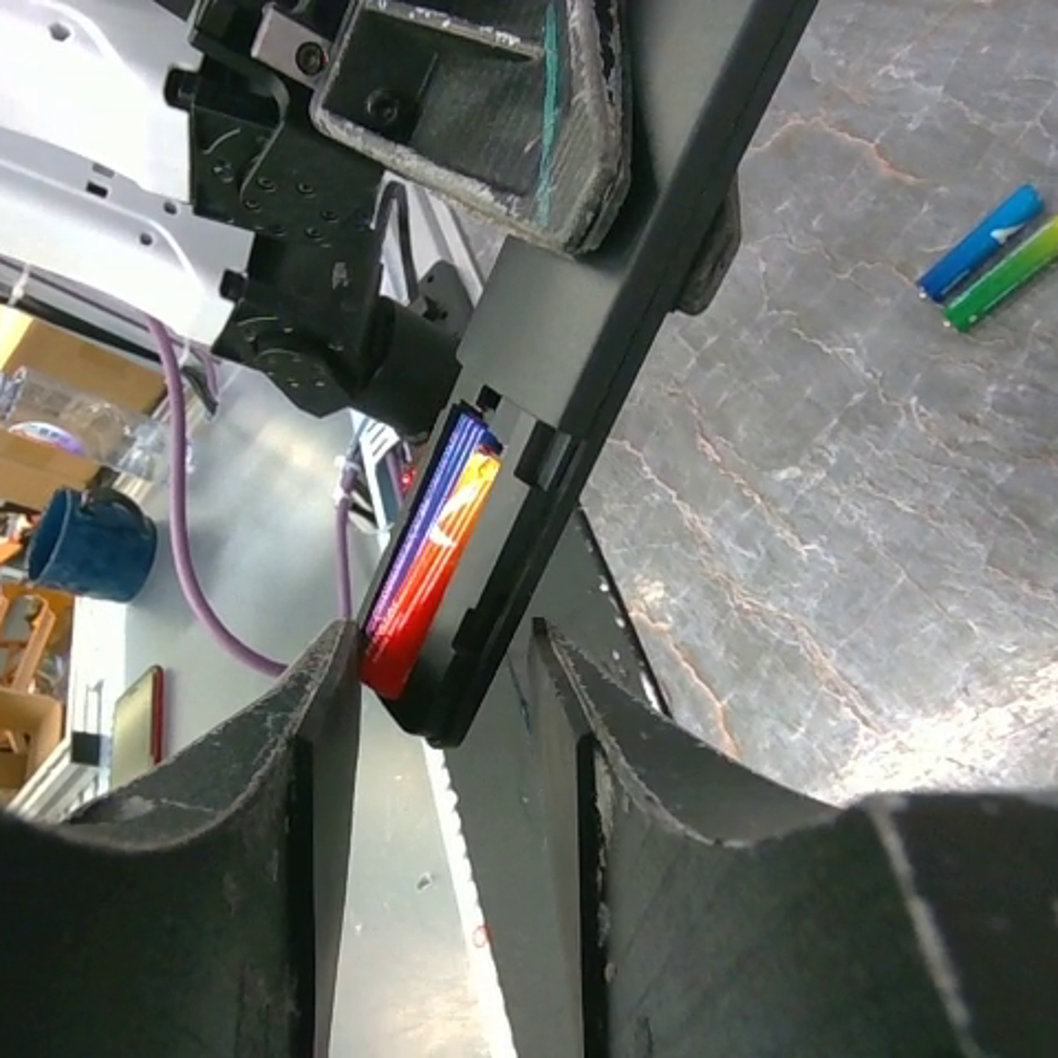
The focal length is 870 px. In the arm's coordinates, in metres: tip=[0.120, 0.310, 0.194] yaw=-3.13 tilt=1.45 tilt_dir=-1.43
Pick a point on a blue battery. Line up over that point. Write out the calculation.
Blue battery: pixel (1021, 208)
Spot straight below the gripper: (443, 635)
Gap right in the picture ≈ 0.092 m
Gap up in the picture ≈ 0.167 m
Picture right, in the arm's axes = (cos(yaw), sin(yaw)) = (cos(-3.13), sin(-3.13)) = (-1.000, -0.012)
Picture up, in the arm's axes = (-sin(yaw), cos(yaw)) = (0.012, -1.000)
Move = gap right * picture right + gap up * picture up = 0.092 * (-1.000, -0.012) + 0.167 * (0.012, -1.000) = (-0.090, -0.168) m
New position = tip + move = (0.120, 0.310) + (-0.090, -0.168) = (0.030, 0.142) m
Length of the move = sqrt((-0.090)^2 + (-0.168)^2) = 0.191 m
Lined up already (within 0.02 m)? 0.191 >= 0.02, so no
